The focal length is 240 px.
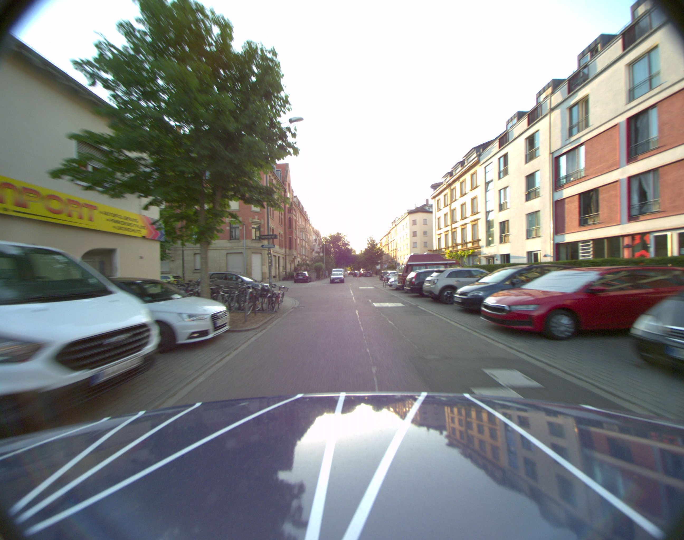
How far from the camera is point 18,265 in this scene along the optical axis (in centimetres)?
291

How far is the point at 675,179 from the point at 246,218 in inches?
1289

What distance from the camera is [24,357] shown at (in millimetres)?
2029

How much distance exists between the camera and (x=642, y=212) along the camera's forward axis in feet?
45.5

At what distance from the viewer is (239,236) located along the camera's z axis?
28795mm

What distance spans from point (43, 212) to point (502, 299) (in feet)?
43.8

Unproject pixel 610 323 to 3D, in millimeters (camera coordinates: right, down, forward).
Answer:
(5318, 1009, 4786)

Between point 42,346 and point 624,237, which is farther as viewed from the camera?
point 624,237

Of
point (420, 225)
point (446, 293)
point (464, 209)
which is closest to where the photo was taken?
point (446, 293)

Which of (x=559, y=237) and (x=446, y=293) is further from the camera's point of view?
(x=559, y=237)

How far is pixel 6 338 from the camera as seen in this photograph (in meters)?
2.06

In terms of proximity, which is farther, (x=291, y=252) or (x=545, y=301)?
(x=291, y=252)

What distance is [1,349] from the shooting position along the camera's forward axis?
6.52 ft

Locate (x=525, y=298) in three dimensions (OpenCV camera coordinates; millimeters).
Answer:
(4280, 596, 5635)

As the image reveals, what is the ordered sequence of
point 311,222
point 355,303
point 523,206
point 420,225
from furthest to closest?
point 311,222, point 420,225, point 523,206, point 355,303

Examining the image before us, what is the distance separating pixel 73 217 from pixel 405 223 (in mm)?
65720

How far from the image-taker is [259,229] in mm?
29546

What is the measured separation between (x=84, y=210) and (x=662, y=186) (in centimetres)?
2672

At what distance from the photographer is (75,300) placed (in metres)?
2.97

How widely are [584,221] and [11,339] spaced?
2567 cm

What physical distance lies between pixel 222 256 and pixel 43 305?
27.9 meters

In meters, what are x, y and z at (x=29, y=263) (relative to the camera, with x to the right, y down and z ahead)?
(-3.95, -0.11, 3.03)

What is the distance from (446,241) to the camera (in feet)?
134
